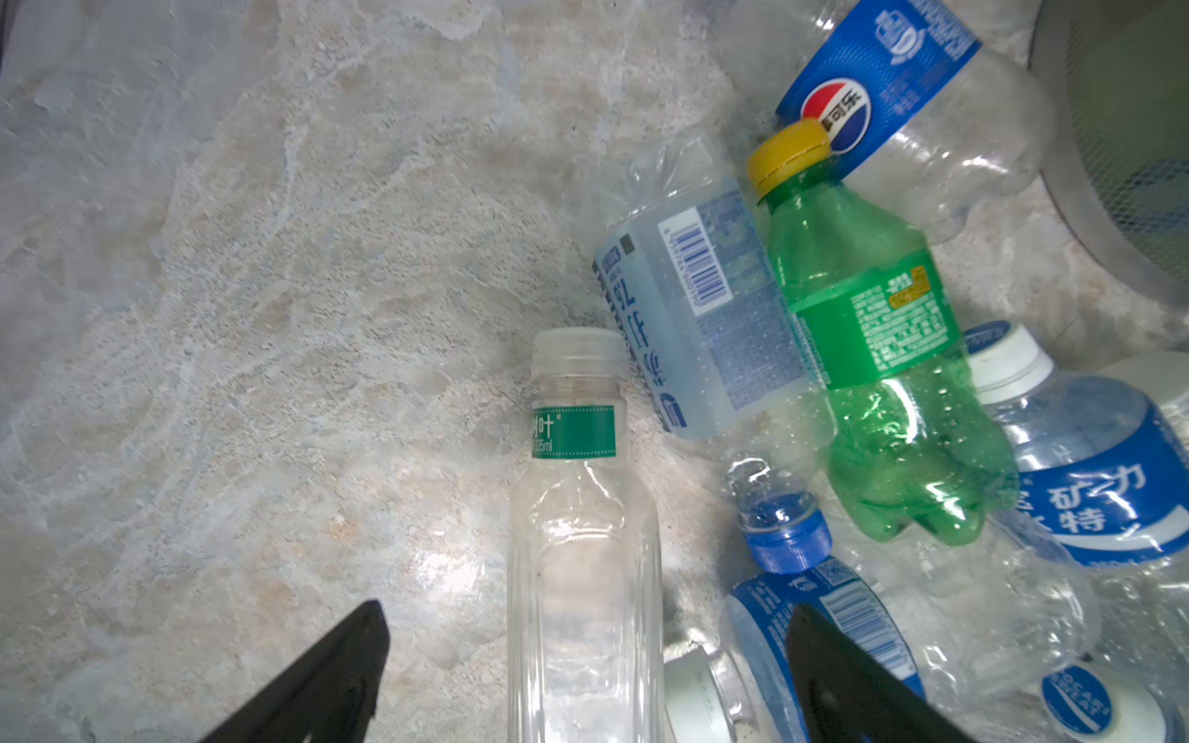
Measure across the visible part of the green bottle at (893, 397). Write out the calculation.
Physical size ≈ 15.9 cm
Endpoints: (783, 130), (954, 545)
Size in pixels = √((954 - 783)² + (545 - 130)²) = 449 px
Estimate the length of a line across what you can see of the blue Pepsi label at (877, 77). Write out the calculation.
Physical size ≈ 4.0 cm
Endpoints: (832, 33), (915, 113)
Size in pixels = √((915 - 832)² + (113 - 33)²) = 115 px
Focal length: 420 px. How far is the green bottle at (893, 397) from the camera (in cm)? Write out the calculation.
Depth = focal length · physical size / size in pixels = 420 · 15.9 / 449 = 14.9 cm
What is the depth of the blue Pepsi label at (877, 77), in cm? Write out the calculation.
Depth = focal length · physical size / size in pixels = 420 · 4.0 / 115 = 14.6 cm
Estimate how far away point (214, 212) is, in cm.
19.0
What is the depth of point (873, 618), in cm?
15.1
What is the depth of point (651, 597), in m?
0.202
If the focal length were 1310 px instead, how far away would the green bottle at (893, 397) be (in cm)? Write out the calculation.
Depth = focal length · physical size / size in pixels = 1310 · 15.9 / 449 = 46.4 cm
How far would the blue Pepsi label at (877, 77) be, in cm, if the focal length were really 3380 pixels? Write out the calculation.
Depth = focal length · physical size / size in pixels = 3380 · 4.0 / 115 = 117.6 cm
